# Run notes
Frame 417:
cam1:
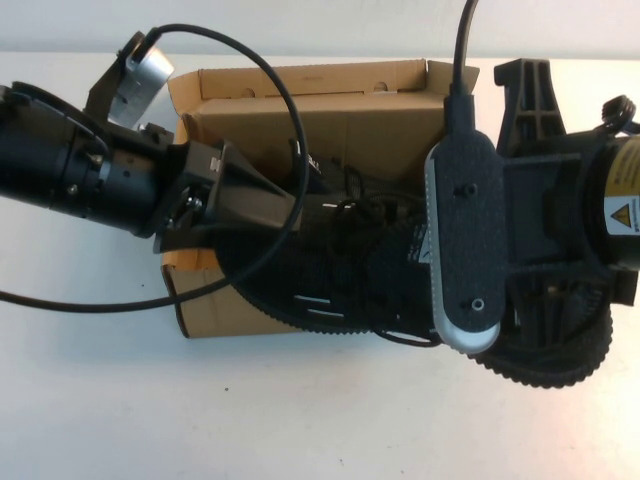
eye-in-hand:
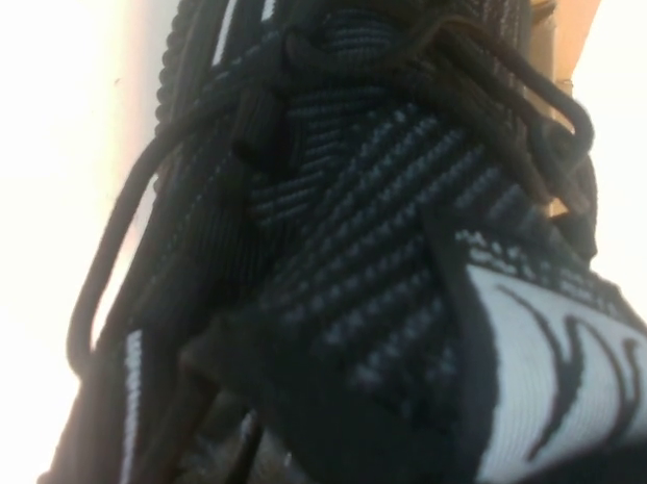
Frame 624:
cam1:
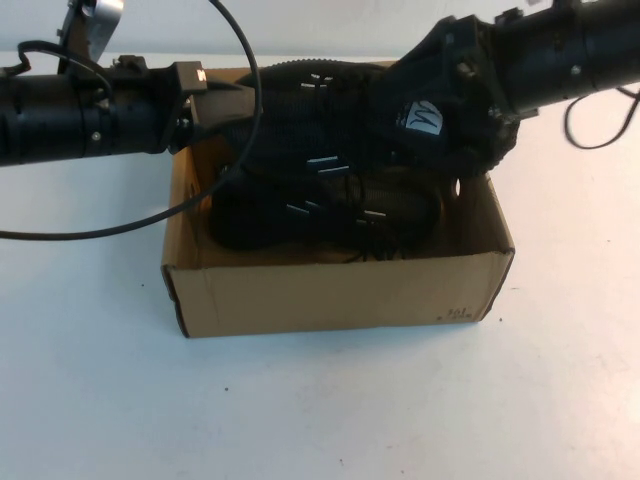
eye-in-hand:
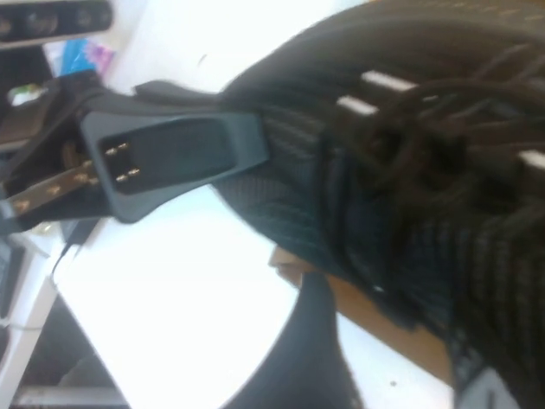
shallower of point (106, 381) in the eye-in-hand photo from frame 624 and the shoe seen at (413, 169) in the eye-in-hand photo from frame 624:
shoe seen at (413, 169) in the eye-in-hand photo from frame 624
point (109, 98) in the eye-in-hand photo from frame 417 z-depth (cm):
34.9
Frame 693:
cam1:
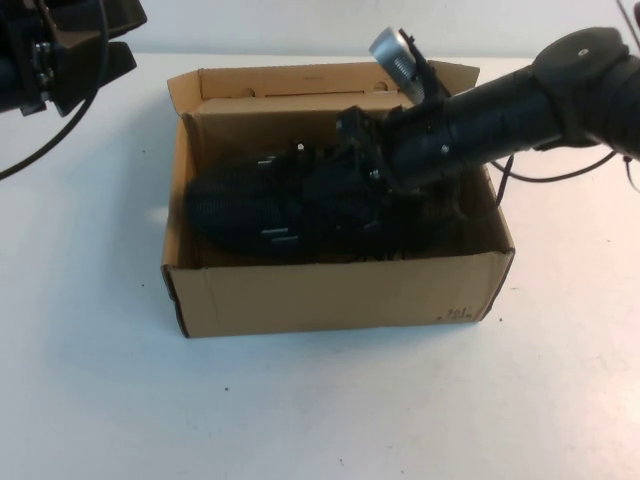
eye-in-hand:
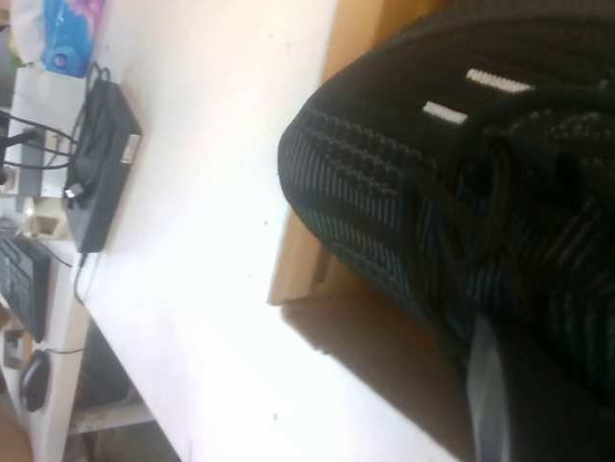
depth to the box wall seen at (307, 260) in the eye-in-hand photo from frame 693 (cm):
24.9
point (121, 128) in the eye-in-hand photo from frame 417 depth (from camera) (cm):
35.3
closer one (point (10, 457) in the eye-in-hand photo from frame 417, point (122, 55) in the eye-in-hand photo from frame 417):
point (10, 457) in the eye-in-hand photo from frame 417
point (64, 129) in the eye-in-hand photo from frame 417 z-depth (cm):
33.1
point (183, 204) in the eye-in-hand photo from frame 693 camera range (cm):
61.4
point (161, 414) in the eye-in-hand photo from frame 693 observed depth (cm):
62.9
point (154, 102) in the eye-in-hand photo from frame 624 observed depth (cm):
21.8
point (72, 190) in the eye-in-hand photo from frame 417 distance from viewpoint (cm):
33.3
